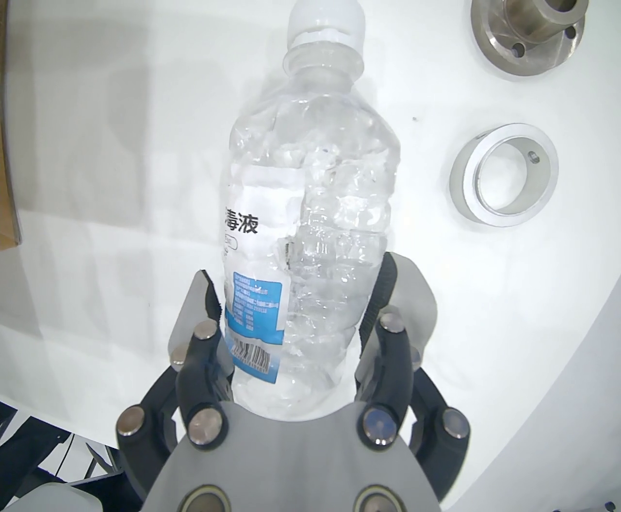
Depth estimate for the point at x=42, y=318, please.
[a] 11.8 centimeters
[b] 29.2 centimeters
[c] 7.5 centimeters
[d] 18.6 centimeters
[d] 18.6 centimeters
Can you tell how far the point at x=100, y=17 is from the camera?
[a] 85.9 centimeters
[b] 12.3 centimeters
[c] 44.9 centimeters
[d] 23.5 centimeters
[b] 12.3 centimeters
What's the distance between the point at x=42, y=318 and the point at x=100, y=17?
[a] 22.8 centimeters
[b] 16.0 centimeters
[a] 22.8 centimeters
